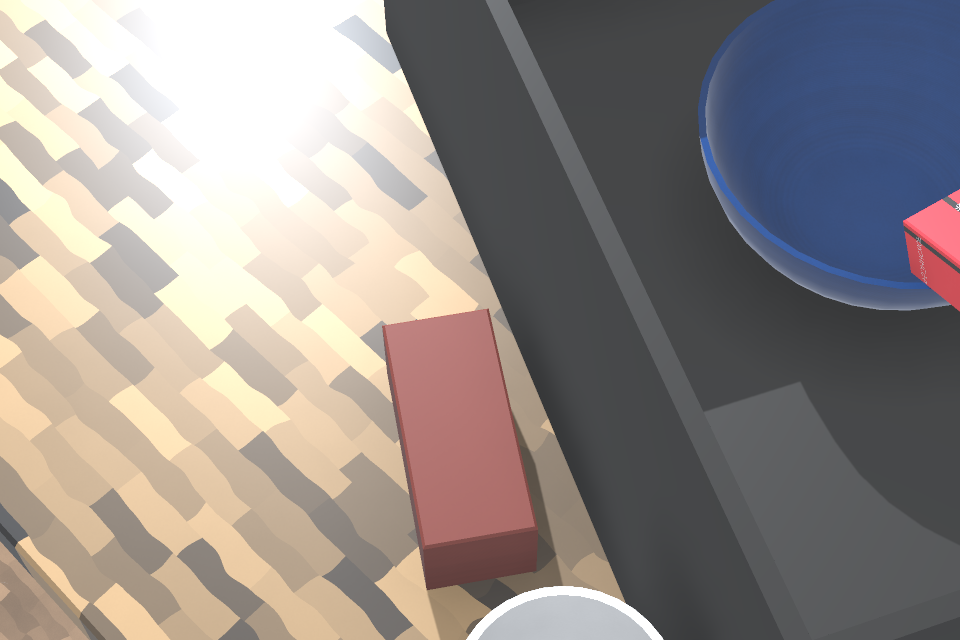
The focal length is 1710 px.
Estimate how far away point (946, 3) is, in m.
0.730
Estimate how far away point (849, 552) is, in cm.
65.8
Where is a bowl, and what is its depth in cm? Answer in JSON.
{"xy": [836, 139], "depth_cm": 75.7}
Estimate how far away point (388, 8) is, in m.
0.779
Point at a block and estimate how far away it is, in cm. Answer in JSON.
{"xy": [460, 450], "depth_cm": 64.2}
